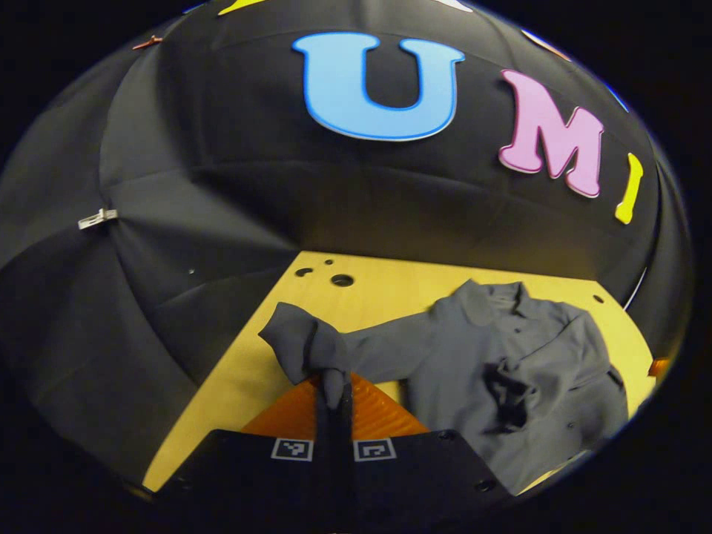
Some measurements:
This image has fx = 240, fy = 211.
Q1. Estimate the distance from the camera to the surface at (426, 260). (Unit: metres) Number only.
A1. 0.618

Q2. Estimate the distance from the camera to the surface at (404, 334). (Unit: metres) Number only.
A2. 0.381

Q3. Estimate the distance from the camera to the surface at (180, 363). (Unit: metres) Number only.
A3. 0.483

Q4. Estimate the distance from the camera to the surface at (426, 314). (Unit: metres) Number only.
A4. 0.443

Q5. Estimate the distance from the camera to the surface at (140, 343). (Unit: metres) Number only.
A5. 0.380

